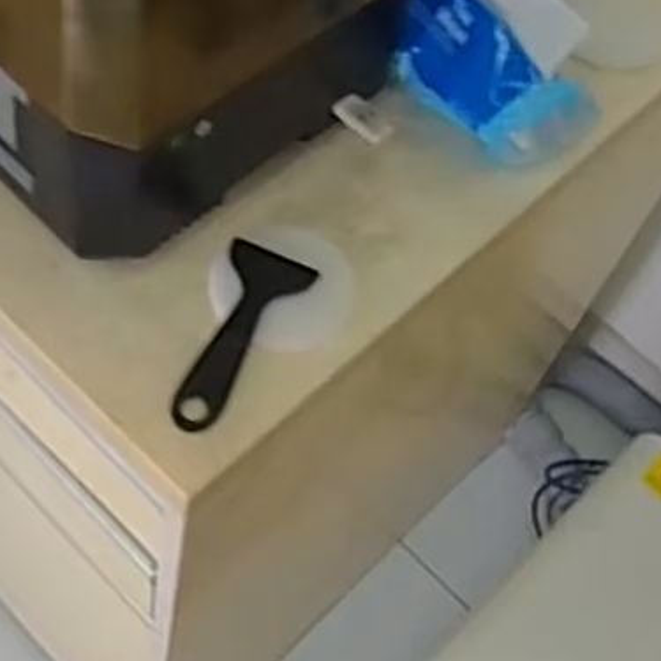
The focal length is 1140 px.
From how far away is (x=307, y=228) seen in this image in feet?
2.37

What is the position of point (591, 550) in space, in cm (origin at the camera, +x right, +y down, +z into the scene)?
(22.9, 19.5, 104.3)

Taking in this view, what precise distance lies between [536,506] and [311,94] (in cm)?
93.5

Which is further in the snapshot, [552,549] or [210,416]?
[552,549]

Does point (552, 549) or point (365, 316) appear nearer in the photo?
point (365, 316)

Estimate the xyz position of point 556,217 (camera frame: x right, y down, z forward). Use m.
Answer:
(0.271, -0.138, 1.413)

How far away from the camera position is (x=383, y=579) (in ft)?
4.77

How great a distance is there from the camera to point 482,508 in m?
1.61

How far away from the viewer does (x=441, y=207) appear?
0.77 meters

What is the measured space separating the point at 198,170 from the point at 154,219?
1.60 inches

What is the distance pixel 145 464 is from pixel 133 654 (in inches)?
31.77

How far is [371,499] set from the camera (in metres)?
1.57

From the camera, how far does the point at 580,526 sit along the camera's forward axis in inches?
41.68

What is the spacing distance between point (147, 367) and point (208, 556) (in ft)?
2.69

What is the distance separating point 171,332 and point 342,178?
0.17 m

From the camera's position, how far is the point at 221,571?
145.4cm

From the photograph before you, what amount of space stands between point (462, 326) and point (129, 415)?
941 millimetres

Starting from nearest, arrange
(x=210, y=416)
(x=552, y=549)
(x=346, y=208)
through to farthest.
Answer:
1. (x=210, y=416)
2. (x=346, y=208)
3. (x=552, y=549)

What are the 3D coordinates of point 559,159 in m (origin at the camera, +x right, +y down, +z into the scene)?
(0.153, -0.116, 0.783)

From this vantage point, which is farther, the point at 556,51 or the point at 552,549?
the point at 552,549

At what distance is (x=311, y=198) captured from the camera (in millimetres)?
728

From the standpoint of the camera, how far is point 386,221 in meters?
0.73

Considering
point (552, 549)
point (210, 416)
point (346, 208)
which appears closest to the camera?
point (210, 416)
